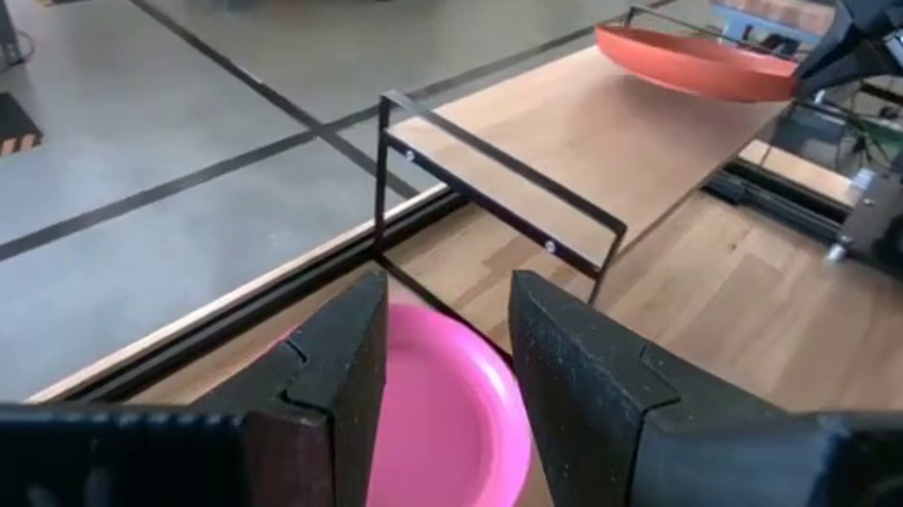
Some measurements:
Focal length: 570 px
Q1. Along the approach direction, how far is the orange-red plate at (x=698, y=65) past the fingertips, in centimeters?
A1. 37.9cm or so.

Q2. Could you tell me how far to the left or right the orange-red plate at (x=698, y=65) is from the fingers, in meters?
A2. My estimate is 0.232m right.

